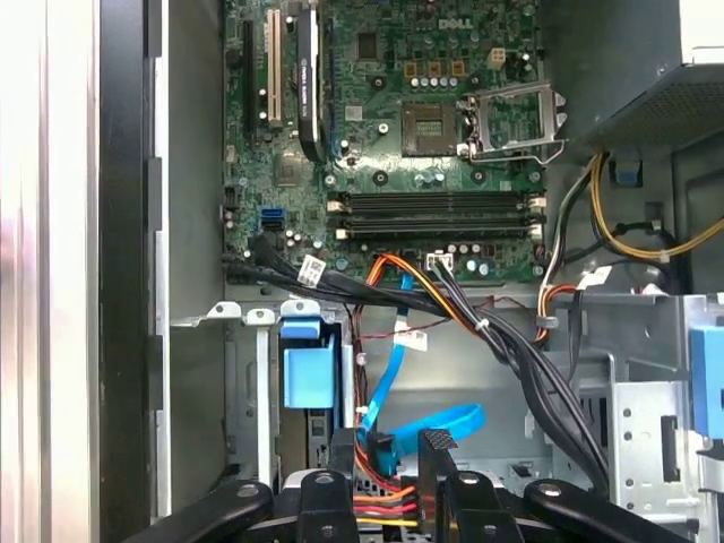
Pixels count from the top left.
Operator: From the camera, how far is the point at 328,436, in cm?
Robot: In this image, the depth of the point at 328,436 is roughly 20.2 cm.
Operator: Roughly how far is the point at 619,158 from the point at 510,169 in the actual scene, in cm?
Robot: As the crow flies, the point at 619,158 to the point at 510,169 is 8.5 cm.
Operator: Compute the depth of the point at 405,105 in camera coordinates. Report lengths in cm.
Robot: The depth of the point at 405,105 is 34.4 cm.
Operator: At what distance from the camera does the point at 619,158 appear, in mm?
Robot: In camera coordinates, the point at 619,158 has a depth of 343 mm.
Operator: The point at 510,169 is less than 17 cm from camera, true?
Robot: No
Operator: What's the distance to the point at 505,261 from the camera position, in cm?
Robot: Looking through the camera, the point at 505,261 is about 34.1 cm away.
